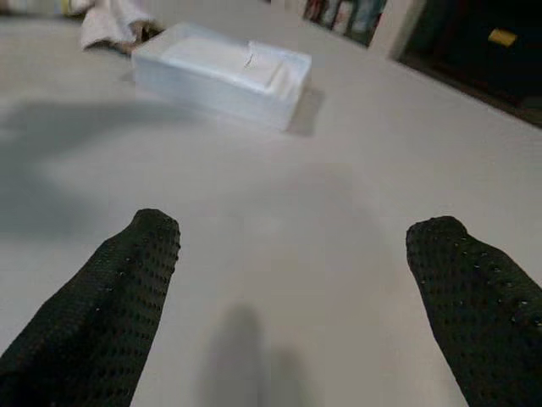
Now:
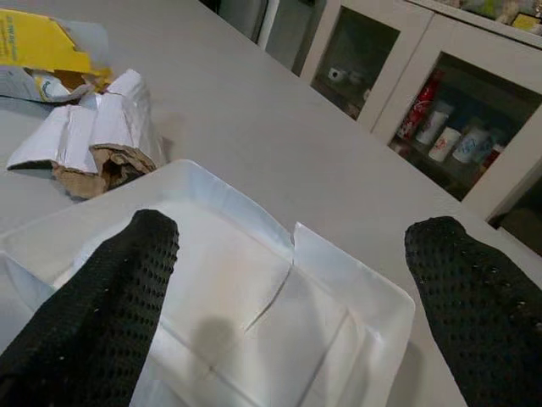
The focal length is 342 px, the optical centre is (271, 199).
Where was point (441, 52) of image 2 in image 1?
out of view
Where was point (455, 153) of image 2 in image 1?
[354, 24]
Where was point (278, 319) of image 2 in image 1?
[256, 66]
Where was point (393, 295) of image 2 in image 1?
[304, 58]
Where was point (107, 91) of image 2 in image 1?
out of view
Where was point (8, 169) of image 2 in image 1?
[84, 48]
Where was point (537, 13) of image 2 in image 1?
out of view
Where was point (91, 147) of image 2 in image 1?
[129, 24]
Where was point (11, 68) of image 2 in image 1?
out of view
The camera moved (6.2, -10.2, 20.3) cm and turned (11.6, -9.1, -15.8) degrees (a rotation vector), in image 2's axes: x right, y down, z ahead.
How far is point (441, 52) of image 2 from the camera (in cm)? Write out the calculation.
In image 1: out of view, so can't triangulate
Depth ≈ 81.4 cm
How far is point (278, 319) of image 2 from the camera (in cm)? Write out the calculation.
In image 1: (256, 66)
Lens distortion: small
Without the rotation = (256, 66) rotated by (-11.6, 9.1, 15.8) degrees = (335, 147)
Disparity in y = 147 − 319 = -172 px
Pixels from centre = 147 − 199 = -52 px
Depth = (focal length × move down − pixels from centre × move ahead) ÷ disparity = (342 × (-10.2) − (-52) × 20.3) ÷ (-172) = (-3488.4 − (-1055.6)) ÷ (-172) = -2432.8 ÷ (-172) = 14.1 cm
